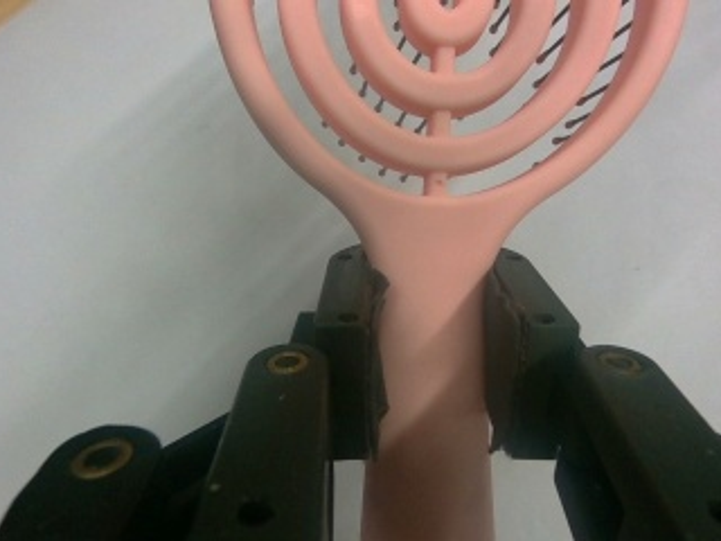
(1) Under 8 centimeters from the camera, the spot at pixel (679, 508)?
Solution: yes
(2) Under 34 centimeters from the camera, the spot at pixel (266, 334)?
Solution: yes
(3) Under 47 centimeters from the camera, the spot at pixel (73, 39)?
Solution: yes
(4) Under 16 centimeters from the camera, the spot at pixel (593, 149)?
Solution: yes
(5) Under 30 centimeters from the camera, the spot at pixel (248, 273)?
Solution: yes
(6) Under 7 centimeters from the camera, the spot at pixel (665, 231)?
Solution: no
